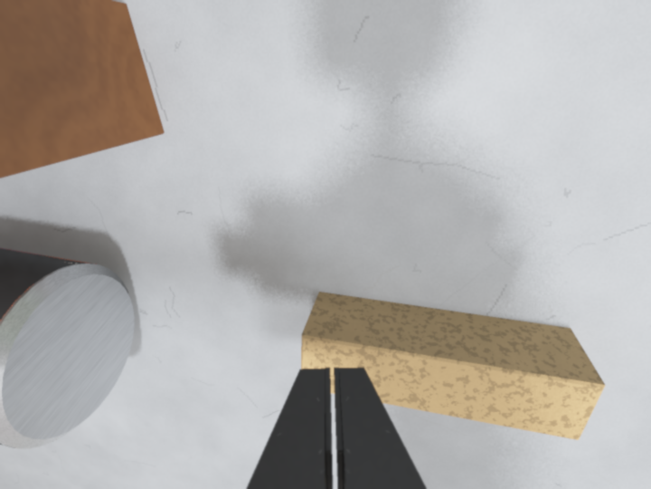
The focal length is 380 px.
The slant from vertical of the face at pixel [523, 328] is 0 degrees.
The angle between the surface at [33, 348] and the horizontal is 90 degrees.
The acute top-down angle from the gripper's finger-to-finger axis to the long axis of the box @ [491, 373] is 4 degrees.
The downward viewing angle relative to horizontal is 62 degrees.
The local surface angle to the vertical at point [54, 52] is 0 degrees.
